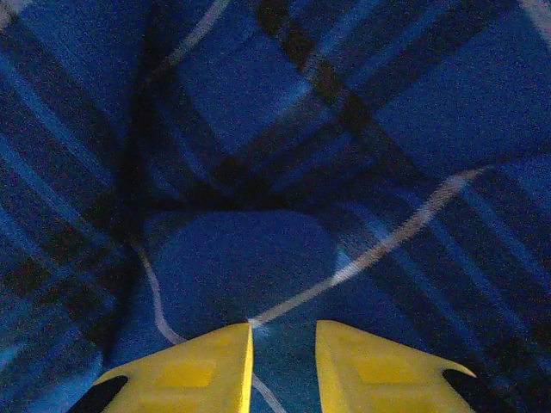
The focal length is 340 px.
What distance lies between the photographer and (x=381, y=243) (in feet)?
0.27

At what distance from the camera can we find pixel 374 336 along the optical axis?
0.255 feet

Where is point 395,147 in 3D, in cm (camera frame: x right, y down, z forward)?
(2.9, -1.5, 8.2)

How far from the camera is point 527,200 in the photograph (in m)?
0.07

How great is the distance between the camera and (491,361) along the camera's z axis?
79mm

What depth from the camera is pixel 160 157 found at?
0.295 ft

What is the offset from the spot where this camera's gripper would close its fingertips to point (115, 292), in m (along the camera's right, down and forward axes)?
(-0.049, -0.012, 0.003)

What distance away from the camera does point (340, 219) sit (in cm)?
8.2

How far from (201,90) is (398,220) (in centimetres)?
5.9

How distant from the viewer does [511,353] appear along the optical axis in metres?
0.08

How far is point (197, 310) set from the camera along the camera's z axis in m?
0.08

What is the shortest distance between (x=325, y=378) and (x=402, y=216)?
0.04m

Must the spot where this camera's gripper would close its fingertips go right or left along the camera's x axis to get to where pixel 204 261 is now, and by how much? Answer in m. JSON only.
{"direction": "left", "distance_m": 0.020}

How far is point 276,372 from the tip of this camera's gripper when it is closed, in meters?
0.009

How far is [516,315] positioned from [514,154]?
0.123ft

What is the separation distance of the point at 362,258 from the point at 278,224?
0.02 meters

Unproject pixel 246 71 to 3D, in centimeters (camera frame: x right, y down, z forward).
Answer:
(-0.8, -3.4, 8.3)

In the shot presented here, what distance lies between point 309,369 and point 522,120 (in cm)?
8.0

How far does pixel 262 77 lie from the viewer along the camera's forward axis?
0.270ft

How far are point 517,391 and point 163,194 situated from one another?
0.10m

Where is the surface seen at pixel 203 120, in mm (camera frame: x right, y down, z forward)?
(-19, -22, 84)
